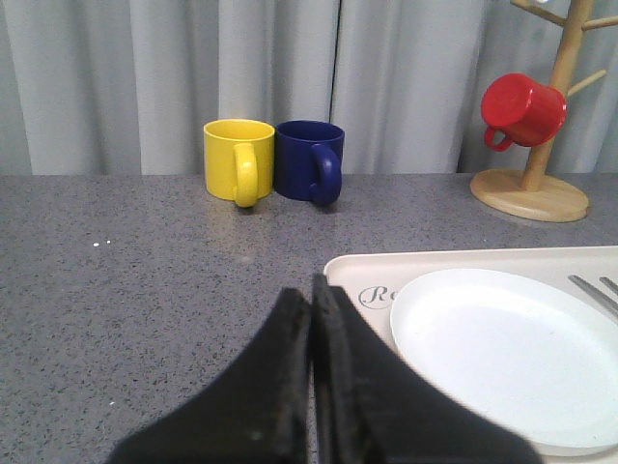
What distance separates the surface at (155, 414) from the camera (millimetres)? 304 millimetres.
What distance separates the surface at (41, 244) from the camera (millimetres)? 477 millimetres.
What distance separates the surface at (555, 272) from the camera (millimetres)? 482 millimetres.
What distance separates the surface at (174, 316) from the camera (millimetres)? 389 millimetres.
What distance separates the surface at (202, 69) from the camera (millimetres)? 625 millimetres.
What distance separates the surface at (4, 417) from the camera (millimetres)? 296 millimetres.
